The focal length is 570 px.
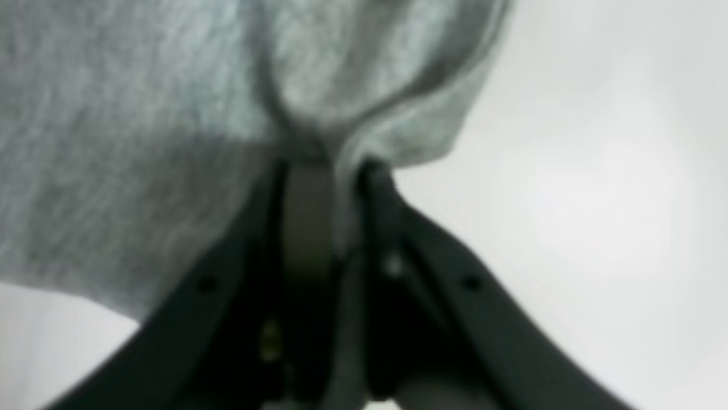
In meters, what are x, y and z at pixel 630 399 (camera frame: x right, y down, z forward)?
(0.077, 0.056, 0.165)

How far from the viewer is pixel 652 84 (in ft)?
0.498

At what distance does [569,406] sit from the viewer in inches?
2.45

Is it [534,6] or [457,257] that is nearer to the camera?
[457,257]

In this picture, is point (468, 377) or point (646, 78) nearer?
point (468, 377)

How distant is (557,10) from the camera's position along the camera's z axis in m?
0.150

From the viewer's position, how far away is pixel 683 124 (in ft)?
0.503

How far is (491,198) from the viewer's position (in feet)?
0.516

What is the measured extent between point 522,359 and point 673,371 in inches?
4.75

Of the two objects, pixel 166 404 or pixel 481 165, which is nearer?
pixel 166 404

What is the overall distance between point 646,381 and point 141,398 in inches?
5.92

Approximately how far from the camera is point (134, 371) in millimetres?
65

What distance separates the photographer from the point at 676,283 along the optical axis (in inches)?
6.29

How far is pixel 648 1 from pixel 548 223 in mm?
61

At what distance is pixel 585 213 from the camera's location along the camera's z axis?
0.157 meters

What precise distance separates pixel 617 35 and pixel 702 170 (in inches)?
1.68

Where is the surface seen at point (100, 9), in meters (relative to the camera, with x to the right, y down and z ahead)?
(-0.063, -0.046, 0.134)

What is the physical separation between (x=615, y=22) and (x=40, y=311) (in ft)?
0.592

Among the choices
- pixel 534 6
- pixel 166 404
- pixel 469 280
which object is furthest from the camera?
pixel 534 6

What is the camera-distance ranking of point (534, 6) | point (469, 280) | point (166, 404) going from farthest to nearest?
1. point (534, 6)
2. point (469, 280)
3. point (166, 404)

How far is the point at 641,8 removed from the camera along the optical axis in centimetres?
14.9

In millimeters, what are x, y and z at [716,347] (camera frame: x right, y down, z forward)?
(99, 40, 162)

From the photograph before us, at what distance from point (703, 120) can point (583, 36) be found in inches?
1.53
